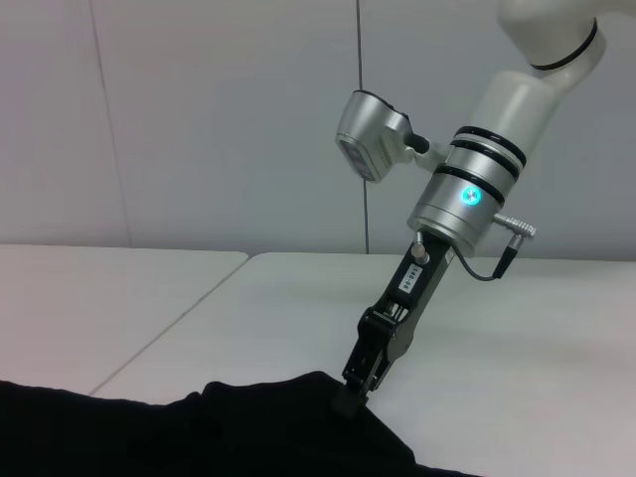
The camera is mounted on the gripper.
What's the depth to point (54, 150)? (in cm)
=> 92.9 cm
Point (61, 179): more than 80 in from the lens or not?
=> no
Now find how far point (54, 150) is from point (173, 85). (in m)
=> 0.226 m
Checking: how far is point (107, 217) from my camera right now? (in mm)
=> 947 mm
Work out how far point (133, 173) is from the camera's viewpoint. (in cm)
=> 91.3 cm
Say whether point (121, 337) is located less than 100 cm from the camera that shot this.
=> yes
